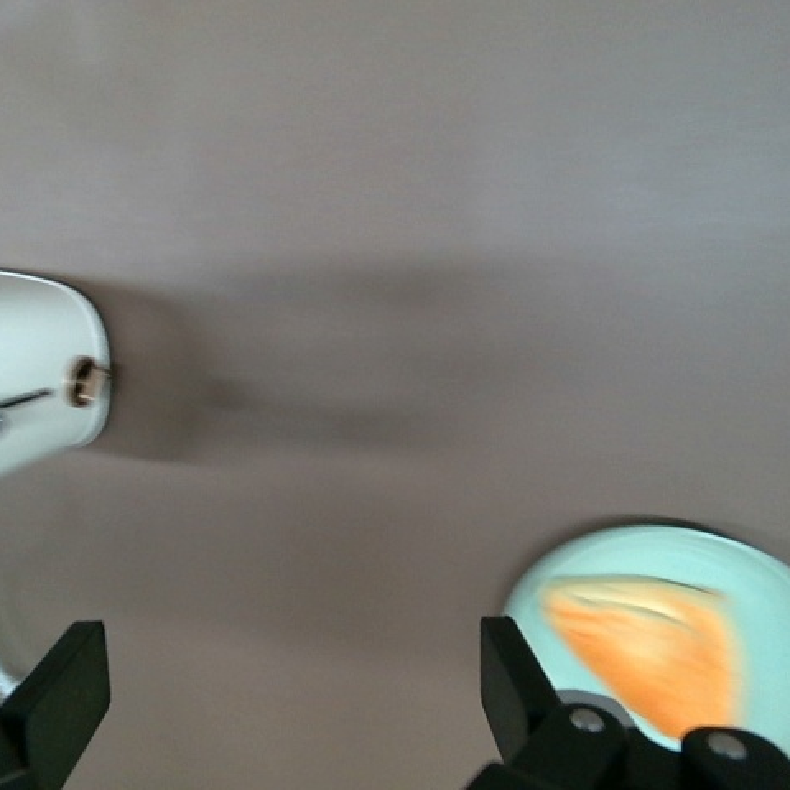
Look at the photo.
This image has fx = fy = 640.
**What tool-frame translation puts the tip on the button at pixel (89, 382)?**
Move 179 mm to the left, 22 mm up and 323 mm forward.

